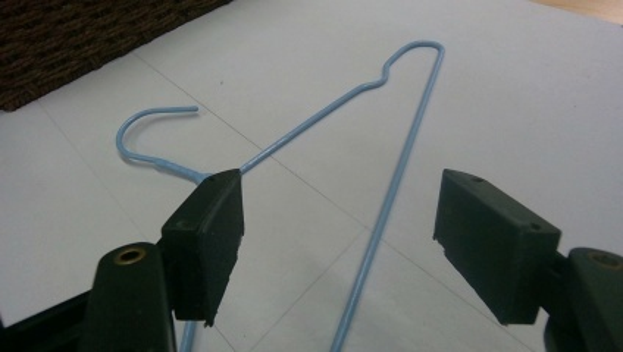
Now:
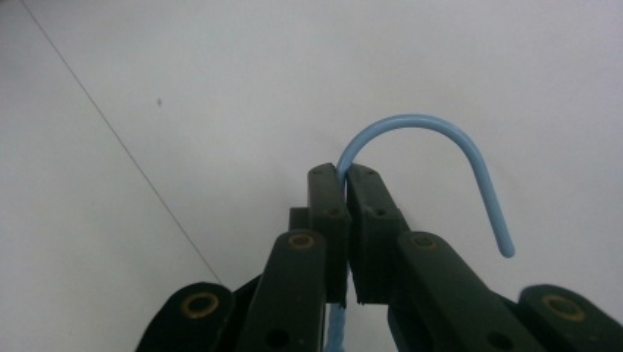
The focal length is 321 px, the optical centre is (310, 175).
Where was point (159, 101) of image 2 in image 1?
[221, 83]
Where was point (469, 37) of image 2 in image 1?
[401, 32]
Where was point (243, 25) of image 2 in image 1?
[268, 46]
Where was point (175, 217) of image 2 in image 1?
[238, 131]
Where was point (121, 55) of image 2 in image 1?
[196, 67]
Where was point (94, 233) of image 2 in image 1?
[185, 147]
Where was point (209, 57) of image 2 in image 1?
[249, 61]
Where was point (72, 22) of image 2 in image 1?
[166, 58]
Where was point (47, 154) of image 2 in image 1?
[153, 115]
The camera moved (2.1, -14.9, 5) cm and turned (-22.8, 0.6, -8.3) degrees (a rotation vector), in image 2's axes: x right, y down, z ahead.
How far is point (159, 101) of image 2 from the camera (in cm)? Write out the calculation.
Same point in image 1: (221, 83)
Lens distortion: small
Corrected for the turn = (221, 83) rotated by (22.8, -0.6, 8.3) degrees = (224, -100)
Disparity in y = -100 - 101 = -201 px
Pixels from centre = -100 - 175 = -275 px
Depth = (focal length · move down - pixels from centre · move ahead) / disparity = (321 · (-14.9) - (-275) · 5) / (-201) = (-4782.9 - (-1375)) / (-201) = -3407.9 / (-201) = 17.0 cm
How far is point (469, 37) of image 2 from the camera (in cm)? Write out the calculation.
Same point in image 1: (401, 32)
Lens distortion: small
Corrected for the turn = (401, 32) rotated by (22.8, -0.6, 8.3) degrees = (463, -143)
Disparity in y = -143 - 37 = -180 px
Pixels from centre = -143 - 175 = -318 px
Depth = (focal length · move down - pixels from centre · move ahead) / disparity = (321 · (-14.9) - (-318) · 5) / (-180) = (-4782.9 - (-1590)) / (-180) = -3192.9 / (-180) = 17.7 cm
